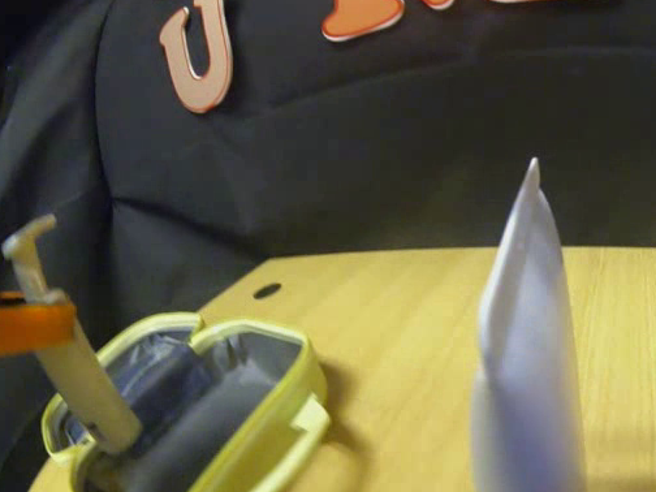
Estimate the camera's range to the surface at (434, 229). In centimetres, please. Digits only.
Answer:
56.5
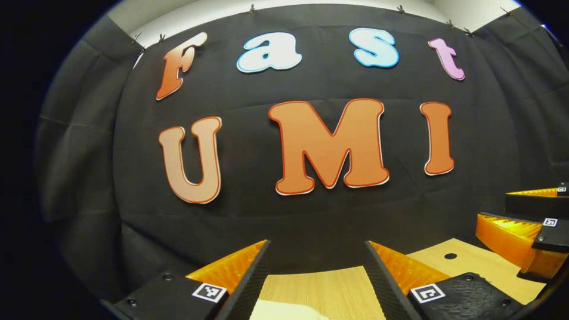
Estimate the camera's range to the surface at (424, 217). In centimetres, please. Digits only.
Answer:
62.3
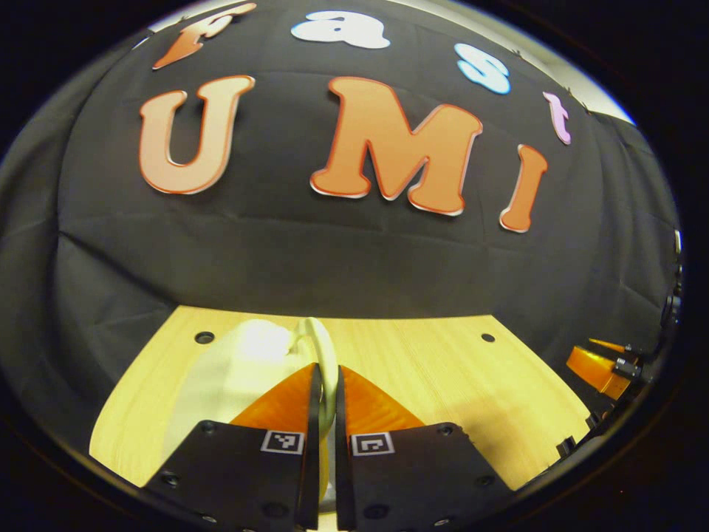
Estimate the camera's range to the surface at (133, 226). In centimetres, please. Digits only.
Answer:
40.6
